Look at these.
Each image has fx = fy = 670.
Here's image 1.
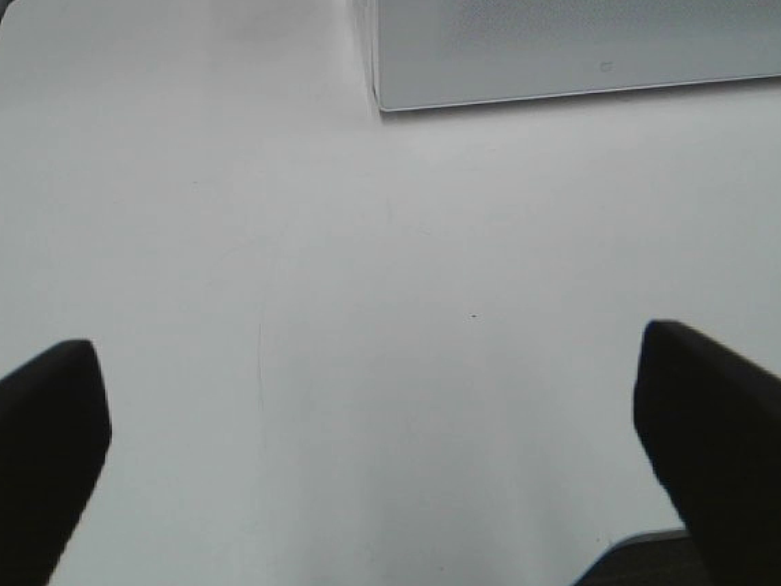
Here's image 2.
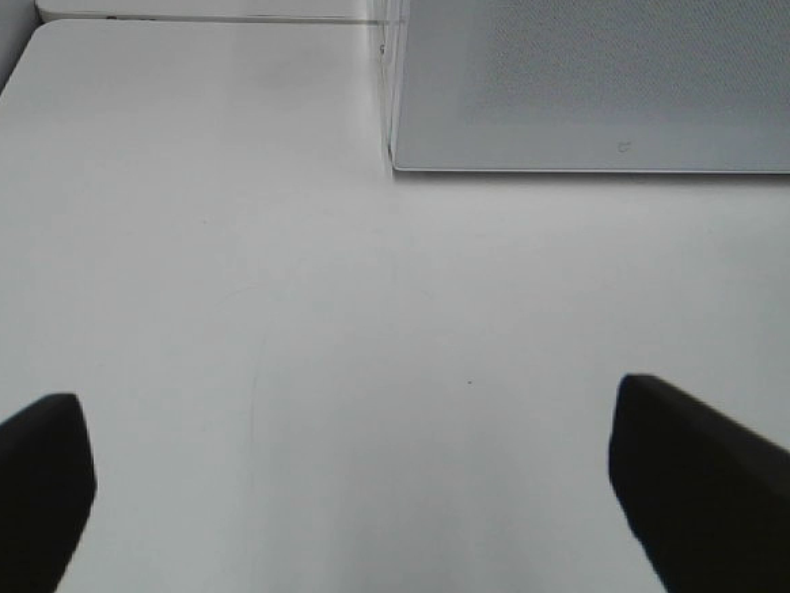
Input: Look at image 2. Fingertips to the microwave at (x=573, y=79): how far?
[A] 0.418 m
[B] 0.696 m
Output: A
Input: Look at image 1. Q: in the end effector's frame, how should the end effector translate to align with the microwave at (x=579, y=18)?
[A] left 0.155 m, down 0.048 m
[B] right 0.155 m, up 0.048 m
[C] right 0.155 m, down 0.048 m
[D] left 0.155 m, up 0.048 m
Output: B
